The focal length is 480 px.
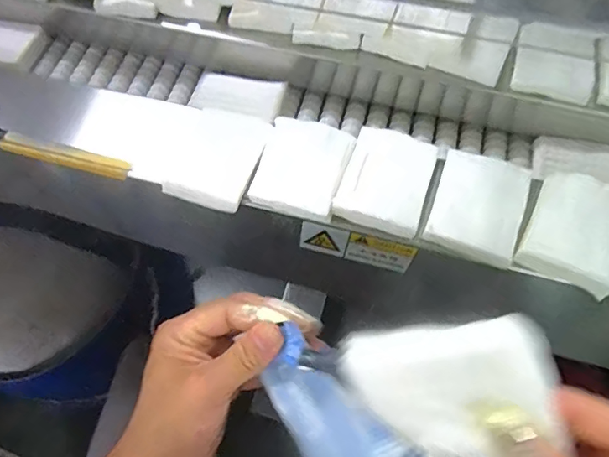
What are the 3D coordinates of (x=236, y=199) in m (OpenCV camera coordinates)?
(-0.060, -0.025, 0.414)

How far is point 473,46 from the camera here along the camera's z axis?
0.510m

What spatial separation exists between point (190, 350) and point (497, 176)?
0.299 metres

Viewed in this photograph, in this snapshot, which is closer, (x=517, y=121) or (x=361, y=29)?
(x=361, y=29)

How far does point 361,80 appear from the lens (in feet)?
1.990

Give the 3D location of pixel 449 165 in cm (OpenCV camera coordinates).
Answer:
(12.6, -5.5, 44.3)

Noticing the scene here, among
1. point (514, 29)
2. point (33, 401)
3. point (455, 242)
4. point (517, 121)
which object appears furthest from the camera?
point (33, 401)

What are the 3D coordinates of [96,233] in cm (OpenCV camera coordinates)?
(-39.6, 1.0, 87.1)

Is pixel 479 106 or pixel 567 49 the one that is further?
pixel 479 106

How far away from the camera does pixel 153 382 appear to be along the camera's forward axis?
30.1 centimetres

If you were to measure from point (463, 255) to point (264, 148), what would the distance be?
7.71 inches

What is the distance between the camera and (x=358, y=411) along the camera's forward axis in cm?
29.7

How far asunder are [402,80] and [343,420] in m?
0.445

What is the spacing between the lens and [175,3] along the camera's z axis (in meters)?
0.549

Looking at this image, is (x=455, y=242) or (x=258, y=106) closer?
(x=455, y=242)

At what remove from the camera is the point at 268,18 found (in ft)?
1.769

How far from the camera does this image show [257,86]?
0.567m

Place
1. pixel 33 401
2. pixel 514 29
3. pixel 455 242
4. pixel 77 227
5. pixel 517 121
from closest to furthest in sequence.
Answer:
pixel 455 242 → pixel 514 29 → pixel 517 121 → pixel 77 227 → pixel 33 401

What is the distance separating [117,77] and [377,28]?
325 mm

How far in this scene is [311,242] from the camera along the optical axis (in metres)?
0.460

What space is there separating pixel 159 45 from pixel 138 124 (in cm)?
20.5

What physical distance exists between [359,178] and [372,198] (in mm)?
23

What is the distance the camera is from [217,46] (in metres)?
0.596
